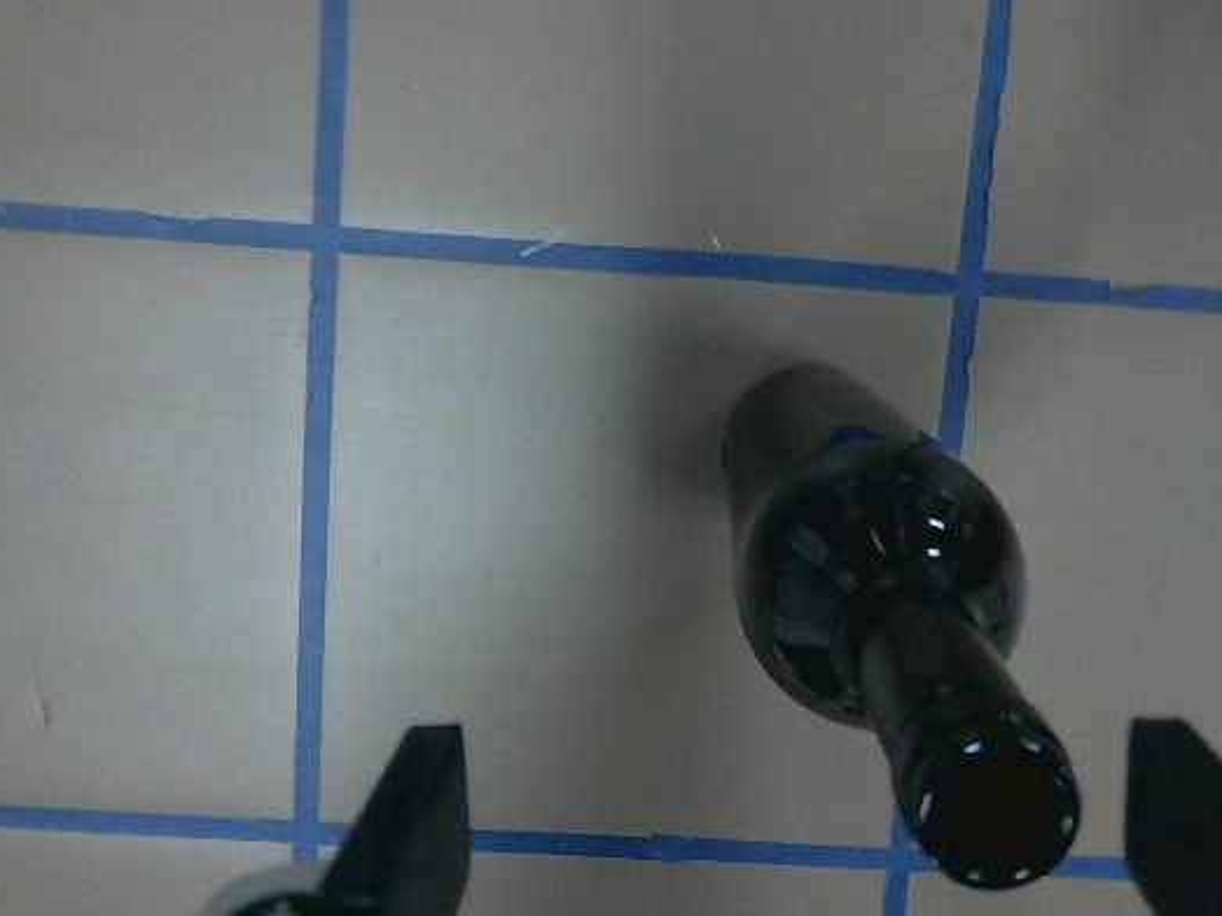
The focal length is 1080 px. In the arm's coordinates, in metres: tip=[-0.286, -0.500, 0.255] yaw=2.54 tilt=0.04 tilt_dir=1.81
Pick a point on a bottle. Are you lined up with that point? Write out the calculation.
Bottle: at (877, 566)
Where the gripper would land: (739, 523)
Gap right in the picture: about 0.029 m
Gap up in the picture: about 0.000 m
Picture right, in the arm's axes = (cos(yaw), sin(yaw)) = (cos(2.54), sin(2.54)) = (-0.824, 0.566)
Picture up, in the arm's axes = (-sin(yaw), cos(yaw)) = (-0.566, -0.824)
Move = gap right * picture right + gap up * picture up = 0.029 * (-0.824, 0.566) + 0.000 * (-0.566, -0.824) = (-0.024, 0.016) m
Target = tip + move = (-0.286, -0.500) + (-0.024, 0.016) = (-0.310, -0.484) m
Distance to move = sqrt((-0.024)^2 + 0.016^2) = 0.029 m
Lined up (within 0.02 m)? 0.029 >= 0.02, so no
